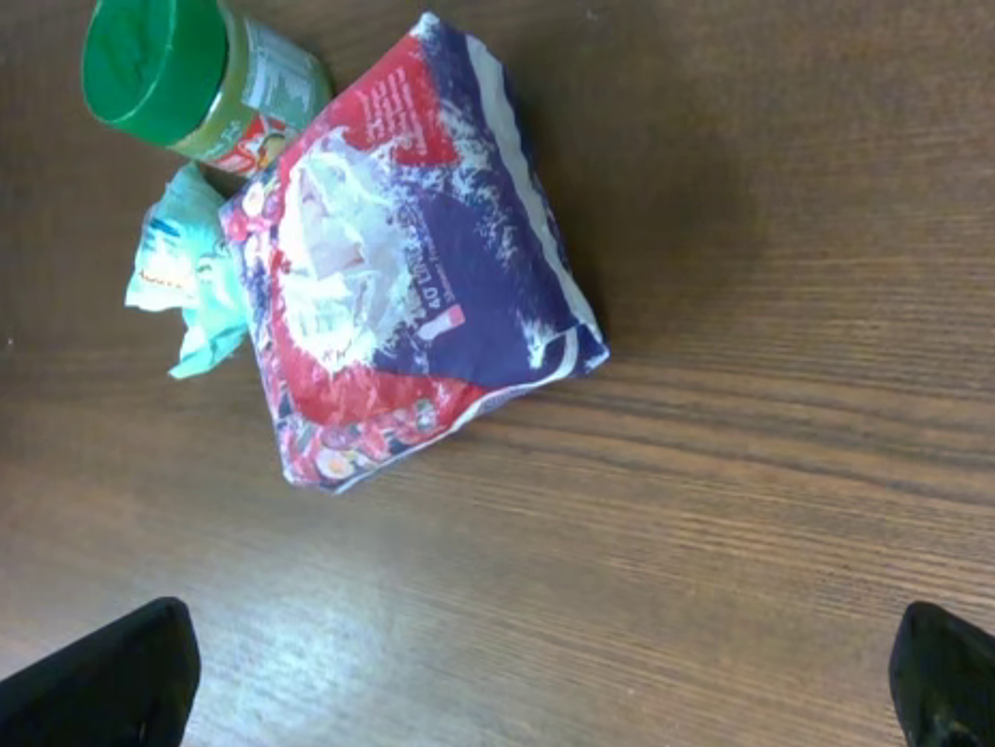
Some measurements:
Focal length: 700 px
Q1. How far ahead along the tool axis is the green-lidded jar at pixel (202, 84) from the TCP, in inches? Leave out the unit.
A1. 8.9

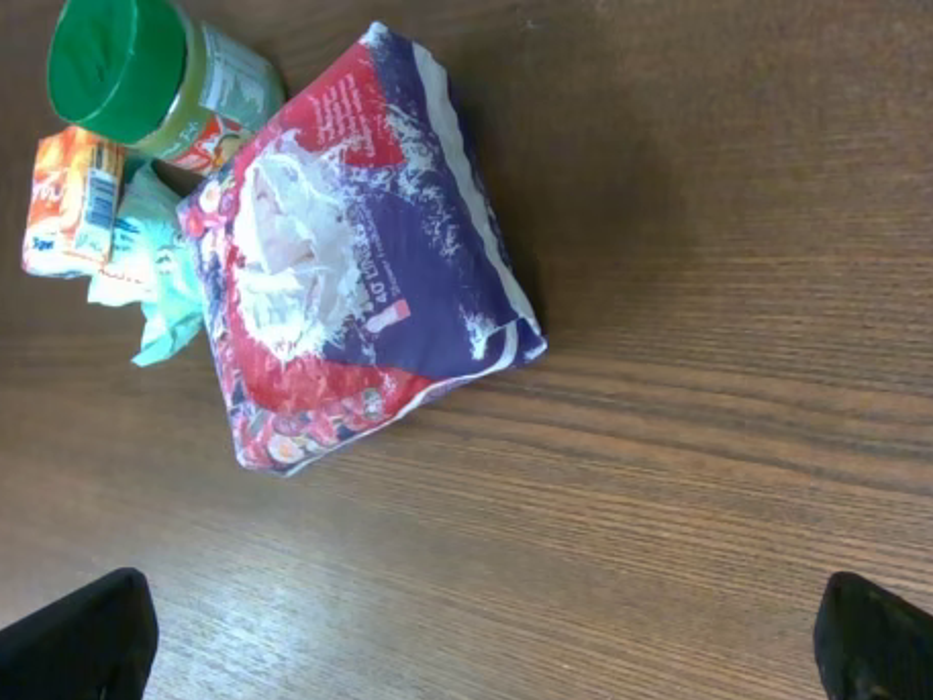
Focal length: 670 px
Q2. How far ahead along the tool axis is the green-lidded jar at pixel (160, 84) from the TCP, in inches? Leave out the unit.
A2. 8.9

